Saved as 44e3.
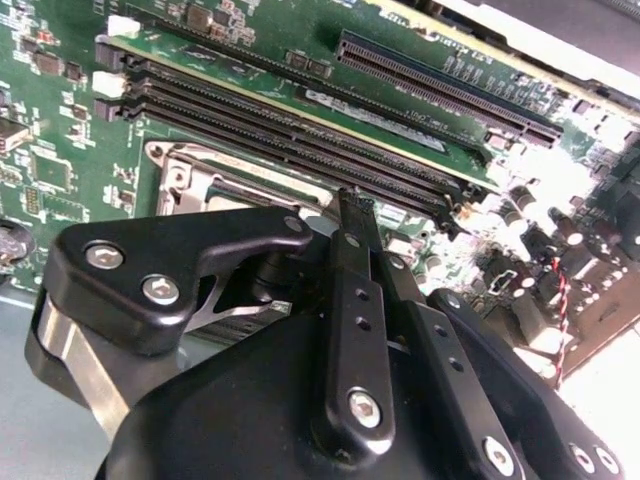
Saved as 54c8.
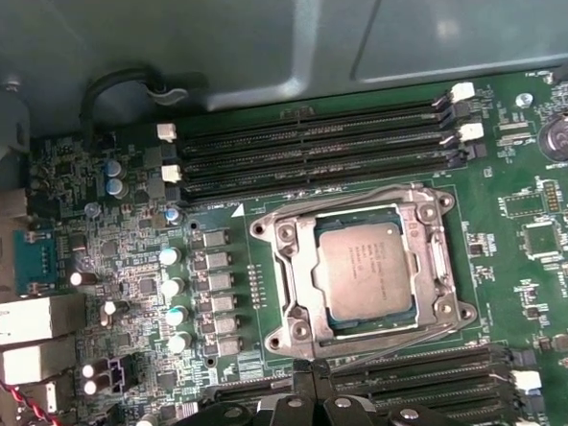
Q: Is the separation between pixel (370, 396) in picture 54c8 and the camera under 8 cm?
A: Nope.
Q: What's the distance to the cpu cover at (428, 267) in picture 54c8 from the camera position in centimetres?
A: I'd estimate 18.0 cm.
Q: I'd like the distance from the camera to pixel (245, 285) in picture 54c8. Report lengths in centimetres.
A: 18.5 cm, roughly.
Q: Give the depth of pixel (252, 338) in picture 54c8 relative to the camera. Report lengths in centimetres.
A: That's 18.1 cm.
